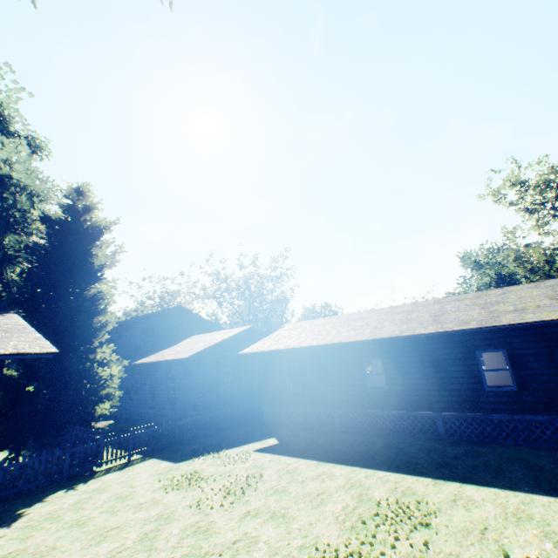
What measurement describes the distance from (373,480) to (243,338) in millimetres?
15184

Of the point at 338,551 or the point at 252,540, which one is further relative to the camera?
the point at 252,540

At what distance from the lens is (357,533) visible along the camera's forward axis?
6.26 meters

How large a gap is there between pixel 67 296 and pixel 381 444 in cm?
1763

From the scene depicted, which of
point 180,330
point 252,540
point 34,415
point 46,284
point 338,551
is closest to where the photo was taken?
point 338,551

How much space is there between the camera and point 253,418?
2003 cm

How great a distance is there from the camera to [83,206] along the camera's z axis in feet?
57.7

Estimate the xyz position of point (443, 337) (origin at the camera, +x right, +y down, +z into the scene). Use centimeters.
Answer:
(750, 269, 1273)

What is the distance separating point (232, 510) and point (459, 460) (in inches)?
310

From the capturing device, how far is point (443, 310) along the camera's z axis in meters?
14.6

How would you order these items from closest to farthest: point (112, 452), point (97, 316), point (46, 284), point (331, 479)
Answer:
1. point (331, 479)
2. point (112, 452)
3. point (46, 284)
4. point (97, 316)

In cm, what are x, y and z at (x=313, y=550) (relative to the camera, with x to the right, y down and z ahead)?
(72, 571, 587)

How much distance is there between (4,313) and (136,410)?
16.5m

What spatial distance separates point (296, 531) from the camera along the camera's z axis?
657cm

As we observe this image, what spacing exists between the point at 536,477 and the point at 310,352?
10.2 metres

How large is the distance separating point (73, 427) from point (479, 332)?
19815 millimetres

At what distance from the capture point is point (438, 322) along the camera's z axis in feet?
42.4

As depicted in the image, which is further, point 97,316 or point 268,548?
point 97,316

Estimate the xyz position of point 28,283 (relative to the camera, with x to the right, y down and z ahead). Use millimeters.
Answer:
(-19064, 365, 21219)

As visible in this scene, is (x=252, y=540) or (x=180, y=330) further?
(x=180, y=330)

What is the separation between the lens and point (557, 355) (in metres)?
10.5

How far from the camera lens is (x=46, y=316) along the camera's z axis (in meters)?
13.8

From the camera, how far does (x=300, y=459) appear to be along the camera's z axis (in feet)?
36.4
